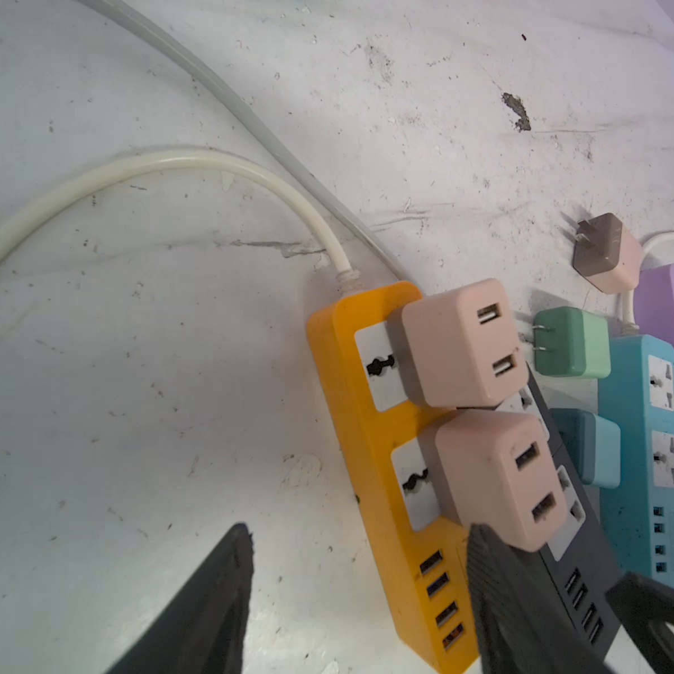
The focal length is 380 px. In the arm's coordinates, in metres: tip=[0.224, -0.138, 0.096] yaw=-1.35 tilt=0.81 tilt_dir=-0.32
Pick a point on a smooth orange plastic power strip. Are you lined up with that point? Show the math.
Smooth orange plastic power strip: pixel (372, 431)
Going straight down, the gripper lands at: (272, 495)
Offset right in the image ≈ 0.031 m
Offset up in the image ≈ 0.026 m
Image right, in the arm's axes = (cos(yaw), sin(yaw)) = (cos(-1.35), sin(-1.35)) = (0.219, -0.976)
Image up, in the arm's axes = (-sin(yaw), cos(yaw)) = (0.976, 0.219)
Move = offset right × image right + offset up × image up = 0.031 × (0.219, -0.976) + 0.026 × (0.976, 0.219) = (0.032, -0.025) m
New position = tip + move = (0.224, -0.138) + (0.032, -0.025) = (0.256, -0.163) m
Distance to move = √(0.032² + (-0.025)²) = 0.041 m
Lined up (within 0.02 m)? 0.041 ≥ 0.02, so no
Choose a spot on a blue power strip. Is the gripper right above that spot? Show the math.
Blue power strip: pixel (642, 509)
Going straight down, the gripper lands at: (272, 495)
Offset right in the image ≈ 0.236 m
Offset up in the image ≈ -0.025 m
Image right, in the arm's axes = (cos(yaw), sin(yaw)) = (cos(-1.35), sin(-1.35)) = (0.219, -0.976)
Image up, in the arm's axes = (-sin(yaw), cos(yaw)) = (0.976, 0.219)
Move = offset right × image right + offset up × image up = 0.236 × (0.219, -0.976) + (-0.025) × (0.976, 0.219) = (0.027, -0.236) m
New position = tip + move = (0.224, -0.138) + (0.027, -0.236) = (0.251, -0.374) m
Distance to move = √(0.027² + (-0.236)²) = 0.238 m
Lined up (within 0.02 m)? 0.238 ≥ 0.02, so no
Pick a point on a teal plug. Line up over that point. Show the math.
Teal plug: pixel (571, 331)
Going straight down, the gripper lands at: (272, 495)
Offset right in the image ≈ 0.177 m
Offset up in the image ≈ 0.079 m
Image right, in the arm's axes = (cos(yaw), sin(yaw)) = (cos(-1.35), sin(-1.35)) = (0.219, -0.976)
Image up, in the arm's axes = (-sin(yaw), cos(yaw)) = (0.976, 0.219)
Move = offset right × image right + offset up × image up = 0.177 × (0.219, -0.976) + 0.079 × (0.976, 0.219) = (0.116, -0.155) m
New position = tip + move = (0.224, -0.138) + (0.116, -0.155) = (0.340, -0.293) m
Distance to move = √(0.116² + (-0.155)²) = 0.194 m
Lined up already (within 0.02 m)? 0.194 ≥ 0.02, so no
